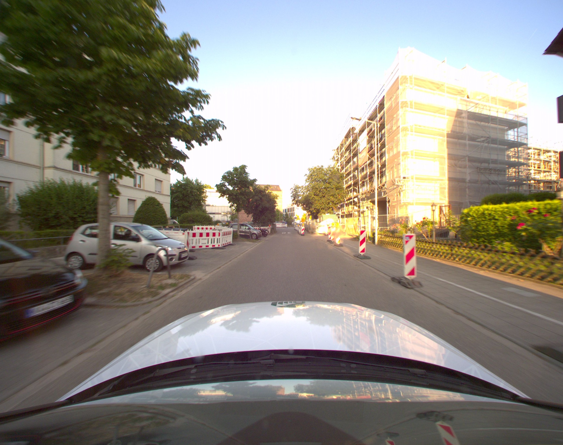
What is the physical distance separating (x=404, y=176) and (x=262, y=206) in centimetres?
2075

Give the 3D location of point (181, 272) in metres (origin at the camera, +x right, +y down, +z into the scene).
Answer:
(-3.16, 1.54, 6.42)

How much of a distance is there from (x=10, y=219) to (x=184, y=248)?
784cm

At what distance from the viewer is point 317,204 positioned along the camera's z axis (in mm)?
31144

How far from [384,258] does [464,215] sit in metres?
5.77

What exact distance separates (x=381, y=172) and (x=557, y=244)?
56.3 feet

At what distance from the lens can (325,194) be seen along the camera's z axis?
31.0 meters

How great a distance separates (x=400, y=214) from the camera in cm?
1722

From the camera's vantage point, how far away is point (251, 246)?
48.6 ft

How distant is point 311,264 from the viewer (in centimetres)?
779

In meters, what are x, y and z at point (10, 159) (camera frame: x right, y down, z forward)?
(-16.60, -3.66, 12.70)

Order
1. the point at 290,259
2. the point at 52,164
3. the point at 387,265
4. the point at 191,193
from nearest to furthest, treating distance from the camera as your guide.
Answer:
the point at 387,265 < the point at 290,259 < the point at 52,164 < the point at 191,193

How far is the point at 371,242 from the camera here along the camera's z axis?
1546 cm

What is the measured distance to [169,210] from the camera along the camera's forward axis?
95.3ft

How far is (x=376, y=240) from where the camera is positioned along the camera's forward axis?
46.7 ft

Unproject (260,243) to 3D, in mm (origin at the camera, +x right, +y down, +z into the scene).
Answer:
(-1948, 1778, 16697)

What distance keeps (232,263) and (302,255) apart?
136 inches

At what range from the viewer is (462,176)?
792 inches

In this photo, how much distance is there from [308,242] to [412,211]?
9.05 meters

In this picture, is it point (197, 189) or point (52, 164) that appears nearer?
point (52, 164)

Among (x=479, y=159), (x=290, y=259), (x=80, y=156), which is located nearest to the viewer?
(x=80, y=156)

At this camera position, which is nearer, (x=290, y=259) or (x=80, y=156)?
(x=80, y=156)

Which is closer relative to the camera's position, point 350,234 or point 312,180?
point 350,234
